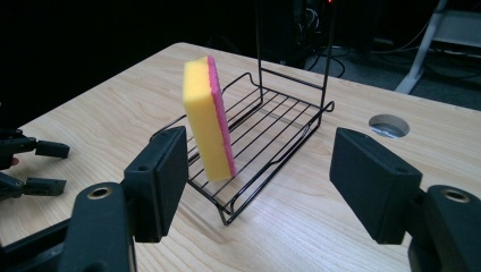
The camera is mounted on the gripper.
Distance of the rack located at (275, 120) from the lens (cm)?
37.9 cm from the camera.
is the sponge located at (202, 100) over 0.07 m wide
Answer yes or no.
No.
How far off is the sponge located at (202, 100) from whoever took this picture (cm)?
Roughly 19.3 cm from the viewpoint.
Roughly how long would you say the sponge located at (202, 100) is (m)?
Roughly 0.123 m at its longest.
